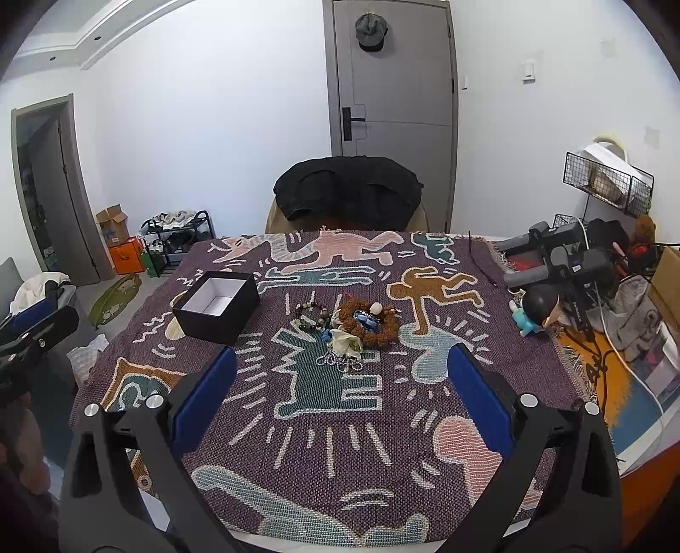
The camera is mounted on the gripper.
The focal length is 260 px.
Prompt: What's the z-distance of the patterned cloth at (340, 426) from the camera? Measure in inches.
Response: 10

Prompt: What's the z-distance of the point at (548, 391) from the camera? Measure in inches.
Response: 10

Prompt: What's the z-distance of the point at (521, 384) from the camera? Measure in inches.
Response: 10

Prompt: What's the z-distance of the point at (219, 341) from the camera? Measure in inches.
Response: 14

Prompt: What's the z-distance of the point at (498, 400) from the camera? Measure in inches.
Response: 3

